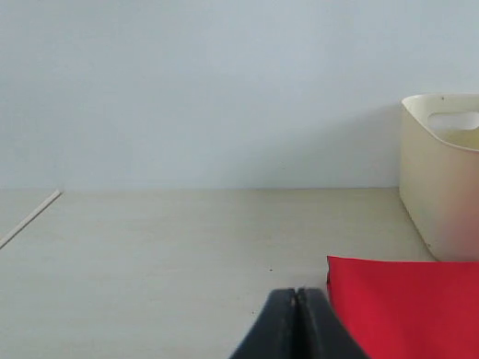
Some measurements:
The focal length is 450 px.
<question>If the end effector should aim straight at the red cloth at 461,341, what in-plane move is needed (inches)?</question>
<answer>5.6 inches right, 6.9 inches down</answer>
